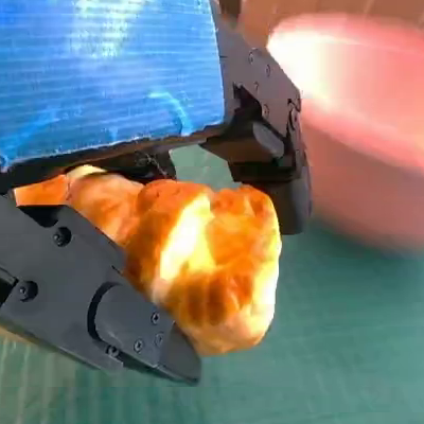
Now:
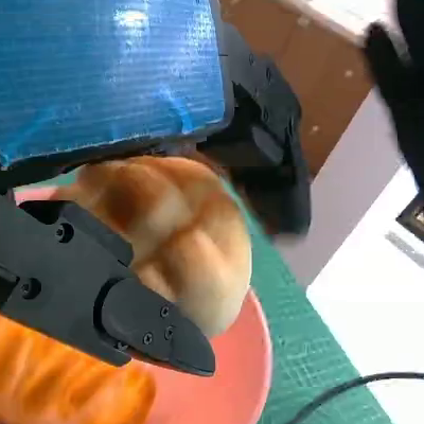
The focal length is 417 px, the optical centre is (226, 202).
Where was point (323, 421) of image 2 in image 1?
out of view
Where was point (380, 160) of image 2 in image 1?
out of view
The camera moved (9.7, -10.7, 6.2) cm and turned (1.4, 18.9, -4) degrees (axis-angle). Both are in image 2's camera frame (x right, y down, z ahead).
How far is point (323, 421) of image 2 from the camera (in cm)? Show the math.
Match in image 1: out of view, so can't triangulate
Estimated depth ~ 32.7 cm
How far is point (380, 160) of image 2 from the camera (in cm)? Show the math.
Match in image 1: out of view, so can't triangulate
Estimated depth ~ 93.5 cm
